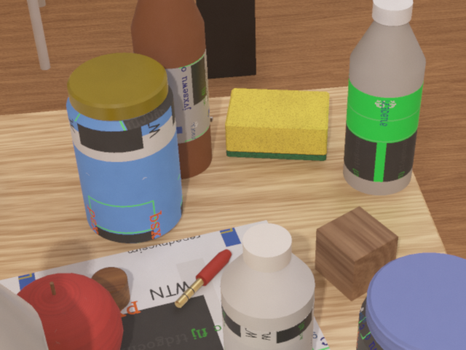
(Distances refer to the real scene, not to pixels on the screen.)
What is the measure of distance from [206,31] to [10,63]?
23.69 inches

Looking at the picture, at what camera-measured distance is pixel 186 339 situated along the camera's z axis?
0.629 meters

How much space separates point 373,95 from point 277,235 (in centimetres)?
20.0

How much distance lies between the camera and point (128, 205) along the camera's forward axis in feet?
2.216

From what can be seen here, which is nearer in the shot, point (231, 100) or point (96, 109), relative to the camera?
point (96, 109)

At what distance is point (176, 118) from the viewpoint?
2.394ft

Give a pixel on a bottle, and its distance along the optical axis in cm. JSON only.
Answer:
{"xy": [384, 102], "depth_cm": 68.6}

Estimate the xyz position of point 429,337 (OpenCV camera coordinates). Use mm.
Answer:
(99, 82, 437)

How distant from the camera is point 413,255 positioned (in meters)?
0.483

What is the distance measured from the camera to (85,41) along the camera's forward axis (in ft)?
8.410

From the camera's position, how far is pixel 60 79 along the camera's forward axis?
240.8 centimetres

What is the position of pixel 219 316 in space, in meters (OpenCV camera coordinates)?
(-0.010, 0.105, 0.645)

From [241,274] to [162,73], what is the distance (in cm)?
18.9

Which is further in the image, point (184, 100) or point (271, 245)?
point (184, 100)

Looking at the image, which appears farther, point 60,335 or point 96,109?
point 96,109

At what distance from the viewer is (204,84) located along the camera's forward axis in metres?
0.732

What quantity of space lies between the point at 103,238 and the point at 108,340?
0.522ft

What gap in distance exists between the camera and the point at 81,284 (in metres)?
0.577
